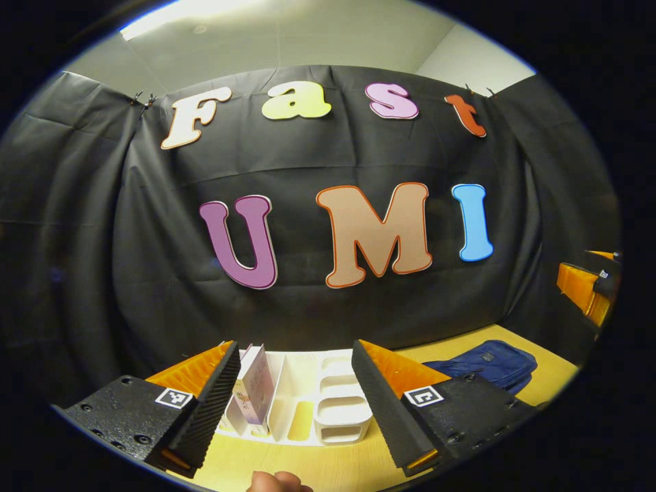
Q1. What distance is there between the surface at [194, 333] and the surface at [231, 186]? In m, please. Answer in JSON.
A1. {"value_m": 0.606}

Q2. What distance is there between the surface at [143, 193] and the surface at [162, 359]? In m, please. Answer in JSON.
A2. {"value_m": 0.715}

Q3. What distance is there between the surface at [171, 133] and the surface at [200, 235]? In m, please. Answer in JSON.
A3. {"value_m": 0.559}

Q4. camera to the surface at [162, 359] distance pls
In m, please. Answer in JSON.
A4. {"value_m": 0.512}

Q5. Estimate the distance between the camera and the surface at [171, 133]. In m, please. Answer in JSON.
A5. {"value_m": 0.634}

